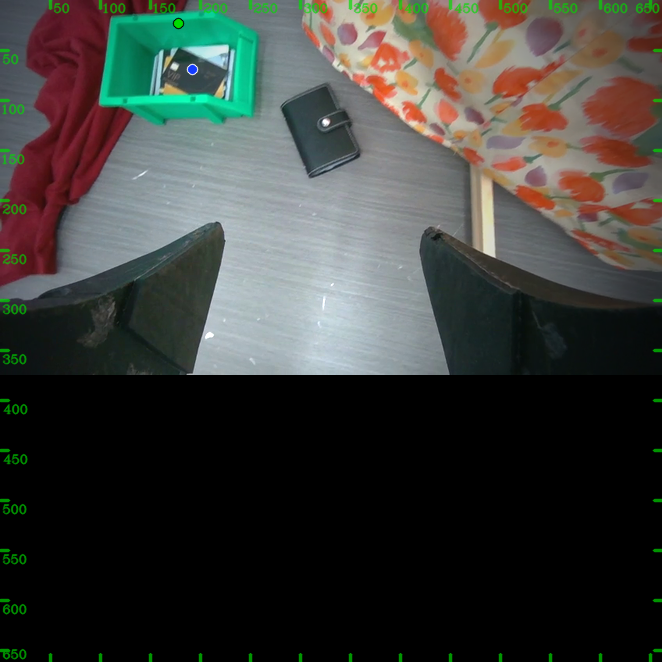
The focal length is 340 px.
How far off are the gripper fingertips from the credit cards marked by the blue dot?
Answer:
41.3 cm
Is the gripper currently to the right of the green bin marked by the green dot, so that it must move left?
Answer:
yep
